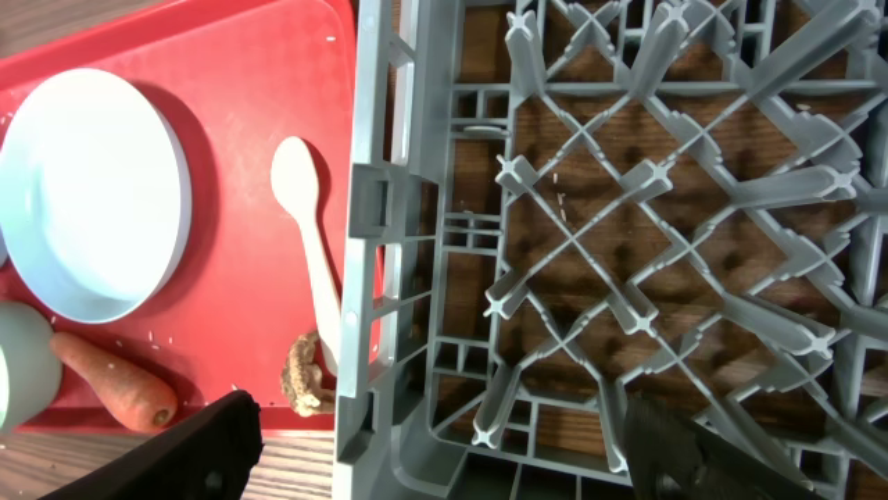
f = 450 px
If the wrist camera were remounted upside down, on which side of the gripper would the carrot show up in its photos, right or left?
right

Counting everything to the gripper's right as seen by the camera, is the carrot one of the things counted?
no

